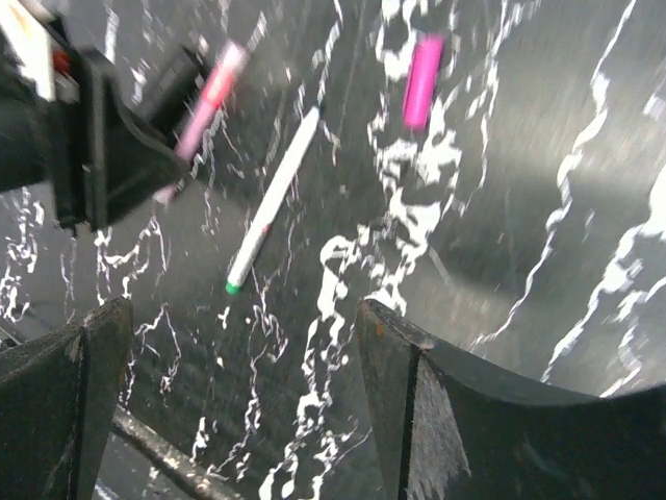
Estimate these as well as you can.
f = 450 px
> Determine whether the thin pink marker located at (429,47) is within 8.1 centimeters of the end-effector fingertips.
no
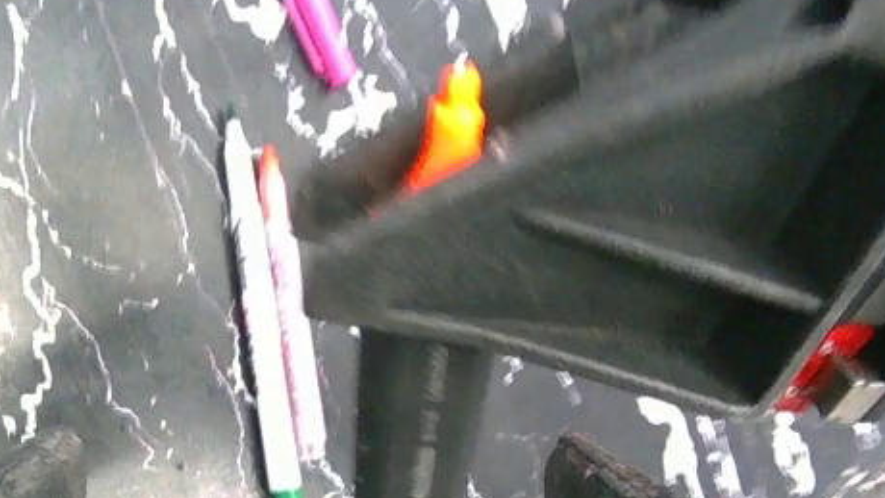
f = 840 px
> Determine whether the pink marker located at (314,22) is within 44 centimeters of the end-effector fingertips.
yes
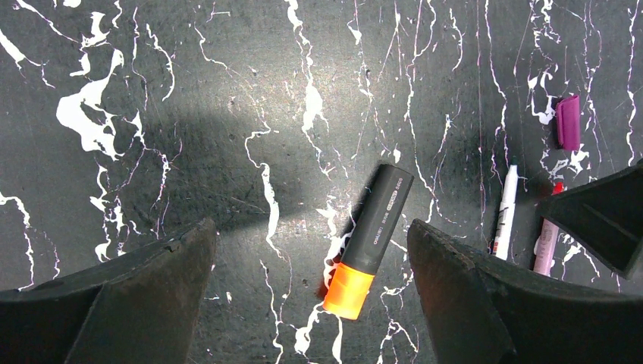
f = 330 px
> Determine whether the magenta cap is within 40 centimeters of the end-effector fingertips.
yes
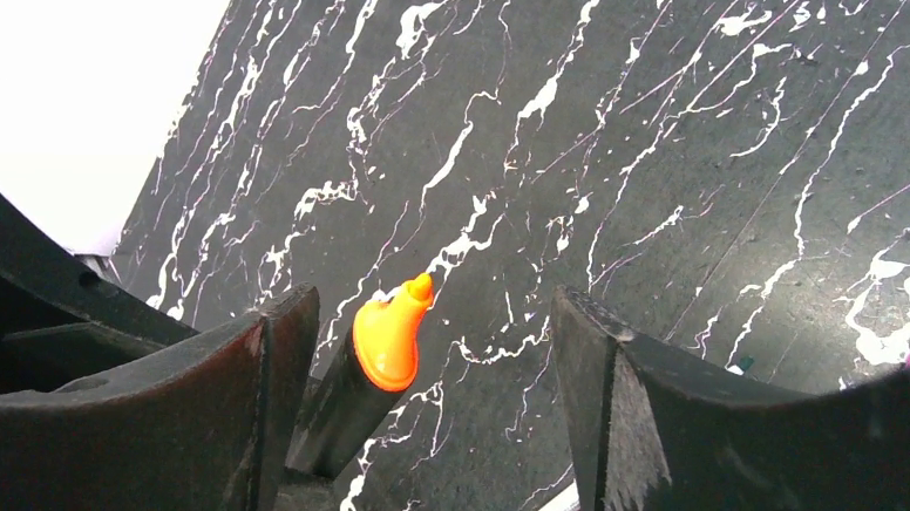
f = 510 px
> Determine whether the orange cap is within 1 centimeter of the end-effector fingertips.
no
